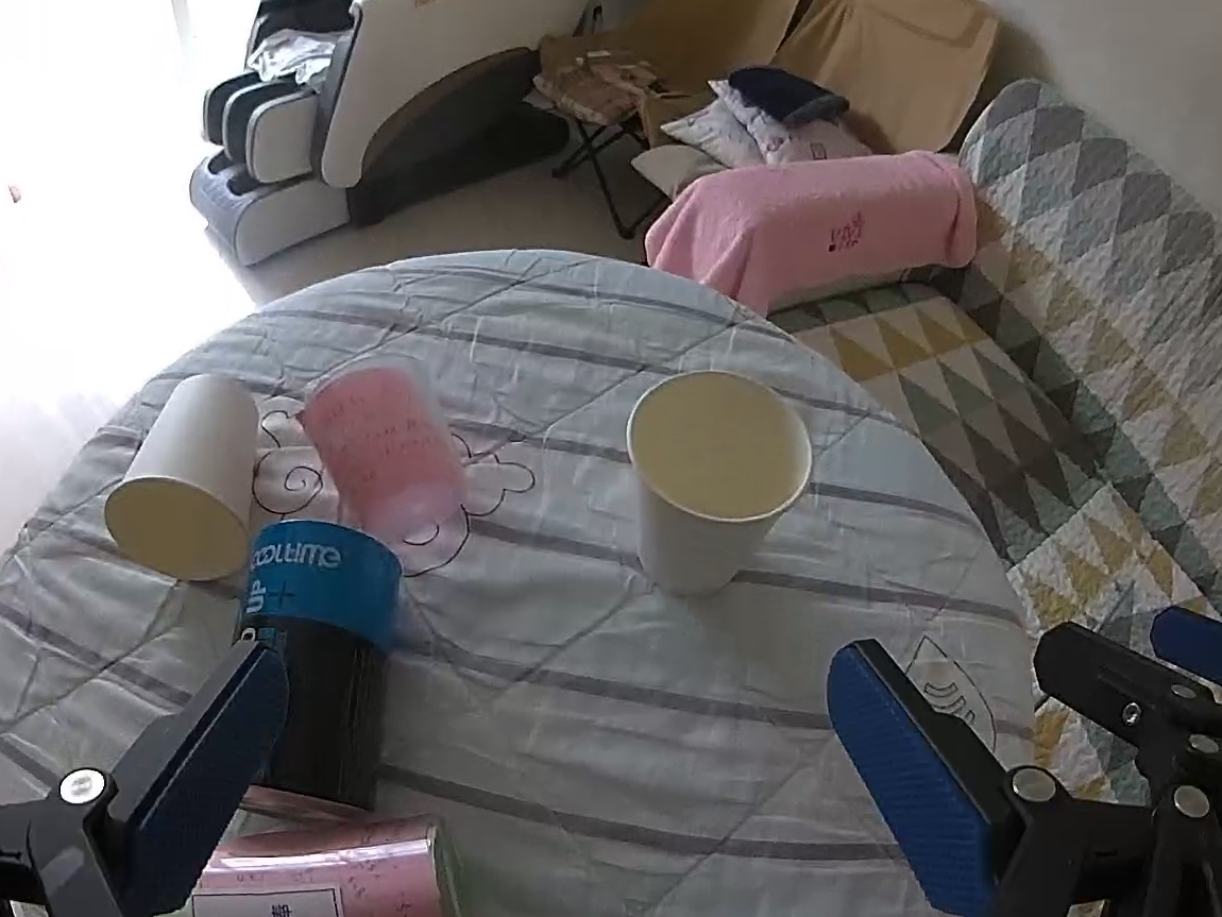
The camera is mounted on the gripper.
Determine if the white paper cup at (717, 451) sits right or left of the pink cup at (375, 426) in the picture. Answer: right
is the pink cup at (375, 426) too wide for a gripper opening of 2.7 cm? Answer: yep
